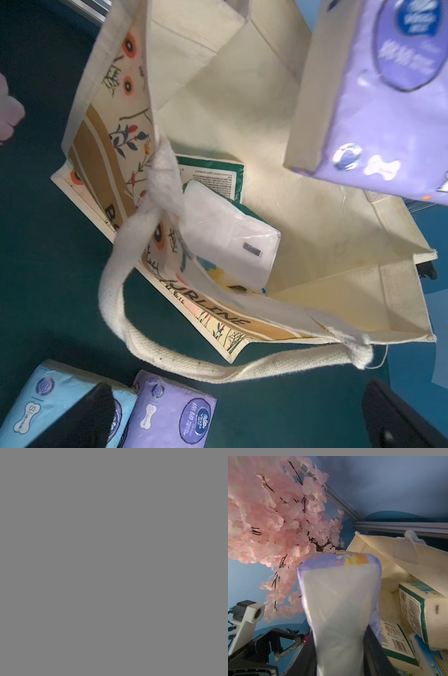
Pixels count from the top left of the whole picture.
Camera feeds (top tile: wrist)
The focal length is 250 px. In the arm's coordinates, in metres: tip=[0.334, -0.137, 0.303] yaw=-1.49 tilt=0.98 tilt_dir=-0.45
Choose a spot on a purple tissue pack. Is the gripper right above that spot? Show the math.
Purple tissue pack: pixel (408, 116)
Spot straight below the gripper: (104, 340)
Gap right in the image: about 0.065 m
Gap up in the image: about 0.110 m
Image right, in the arm's axes = (cos(yaw), sin(yaw)) = (cos(-1.49), sin(-1.49)) = (0.081, -0.997)
Image up, in the arm's axes = (-sin(yaw), cos(yaw)) = (0.997, 0.081)
Move = gap right * image right + gap up * image up = 0.065 * (0.081, -0.997) + 0.110 * (0.997, 0.081) = (0.115, -0.056) m
Target = tip + move = (0.334, -0.137) + (0.115, -0.056) = (0.449, -0.193) m
Distance to move = sqrt(0.115^2 + (-0.056)^2) = 0.128 m
Lined up (within 0.02 m)? 0.128 >= 0.02, so no
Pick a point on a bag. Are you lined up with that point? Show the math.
Bag: pixel (274, 97)
Spot straight below the gripper: (104, 340)
Gap right in the image: about 0.083 m
Gap up in the image: about 0.223 m
Image right, in the arm's axes = (cos(yaw), sin(yaw)) = (cos(-1.49), sin(-1.49)) = (0.081, -0.997)
Image up, in the arm's axes = (-sin(yaw), cos(yaw)) = (0.997, 0.081)
Move = gap right * image right + gap up * image up = 0.083 * (0.081, -0.997) + 0.223 * (0.997, 0.081) = (0.229, -0.065) m
Target = tip + move = (0.334, -0.137) + (0.229, -0.065) = (0.563, -0.202) m
Distance to move = sqrt(0.229^2 + (-0.065)^2) = 0.238 m
Lined up (within 0.02 m)? 0.238 >= 0.02, so no
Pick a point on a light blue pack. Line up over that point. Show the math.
Light blue pack: pixel (52, 402)
Spot straight below the gripper: (104, 340)
Gap right in the image: about -0.046 m
Gap up in the image: about -0.046 m
Image right, in the arm's axes = (cos(yaw), sin(yaw)) = (cos(-1.49), sin(-1.49)) = (0.081, -0.997)
Image up, in the arm's axes = (-sin(yaw), cos(yaw)) = (0.997, 0.081)
Move = gap right * image right + gap up * image up = -0.046 * (0.081, -0.997) + (-0.046) * (0.997, 0.081) = (-0.050, 0.042) m
Target = tip + move = (0.334, -0.137) + (-0.050, 0.042) = (0.284, -0.095) m
Distance to move = sqrt((-0.050)^2 + 0.042^2) = 0.065 m
Lined up already (within 0.02 m)? 0.065 >= 0.02, so no
